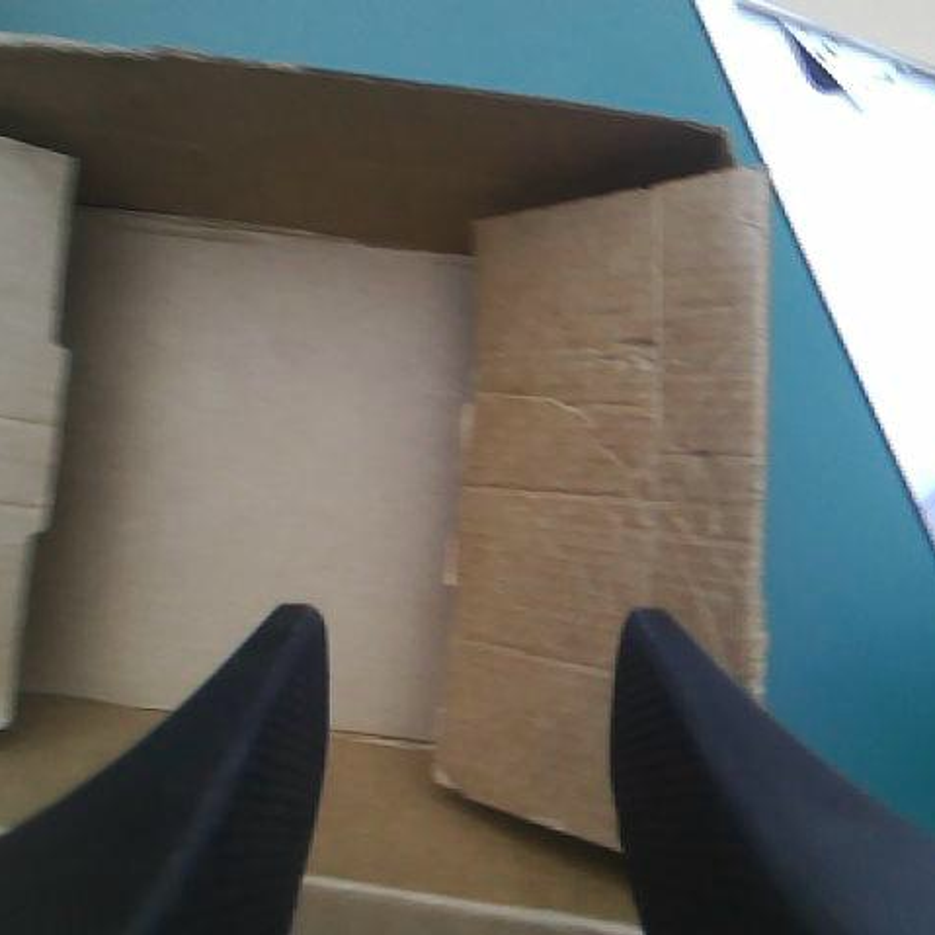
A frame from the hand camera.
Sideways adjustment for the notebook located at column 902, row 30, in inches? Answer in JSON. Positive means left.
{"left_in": -7.6}

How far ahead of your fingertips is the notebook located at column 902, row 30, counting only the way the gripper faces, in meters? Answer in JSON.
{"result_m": 0.360}

